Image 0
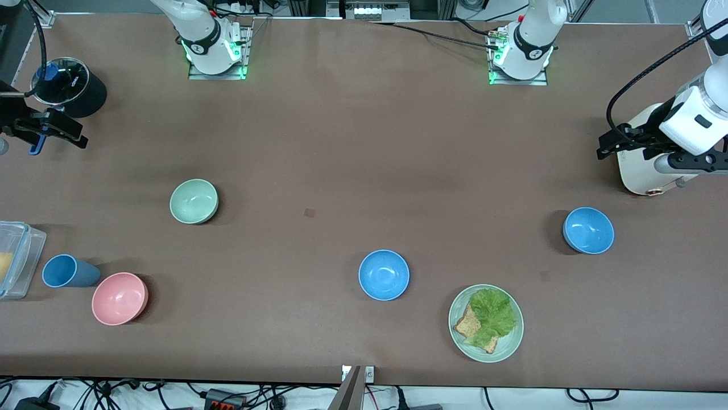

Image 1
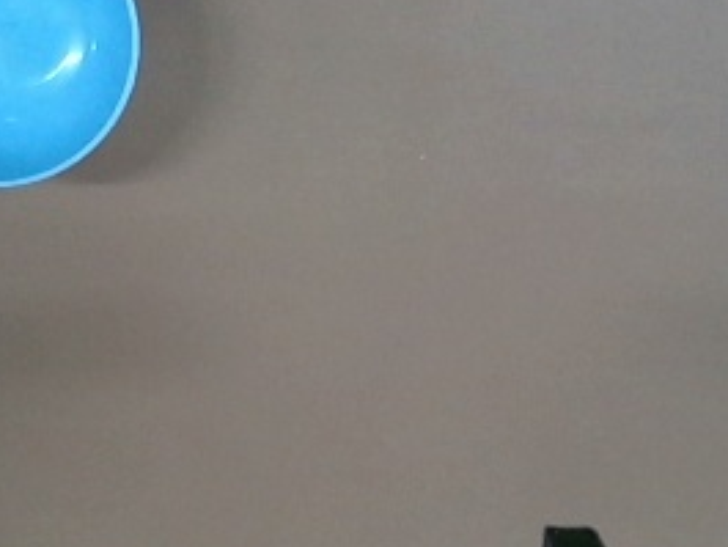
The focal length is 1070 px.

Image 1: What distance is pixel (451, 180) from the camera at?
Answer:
54.7 centimeters
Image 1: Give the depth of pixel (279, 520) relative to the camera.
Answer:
58.9 centimeters
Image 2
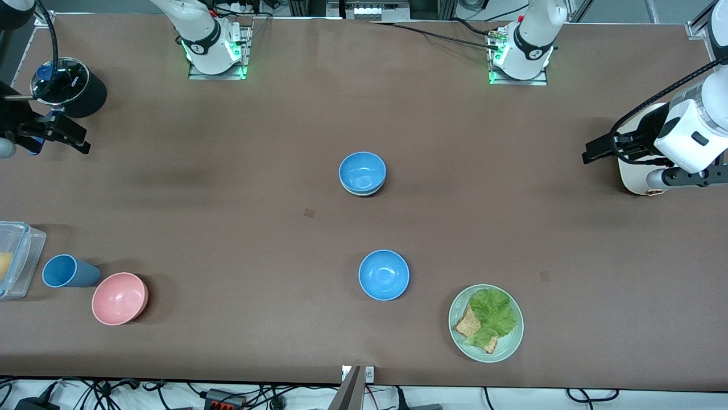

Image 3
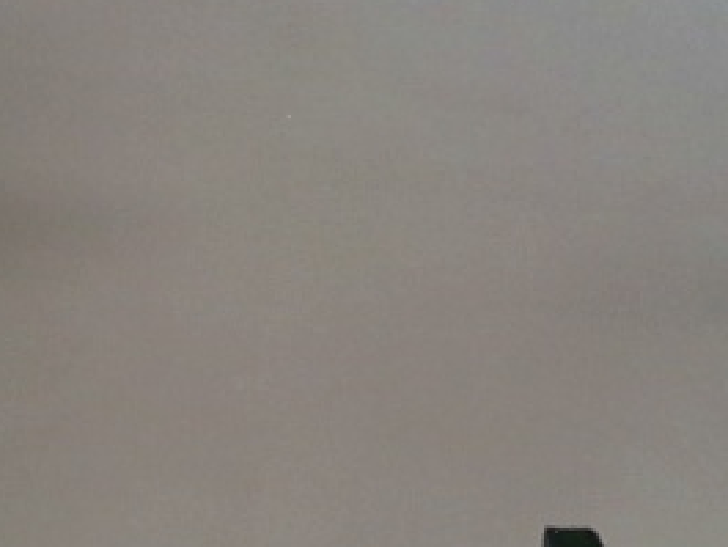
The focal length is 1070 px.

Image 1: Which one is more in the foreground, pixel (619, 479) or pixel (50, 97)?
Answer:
pixel (50, 97)
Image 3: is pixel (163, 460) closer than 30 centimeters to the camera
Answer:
no
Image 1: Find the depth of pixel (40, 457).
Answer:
56.8 centimeters
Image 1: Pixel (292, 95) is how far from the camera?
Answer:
52.8 centimeters
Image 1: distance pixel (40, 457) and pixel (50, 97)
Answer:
19.4 centimeters
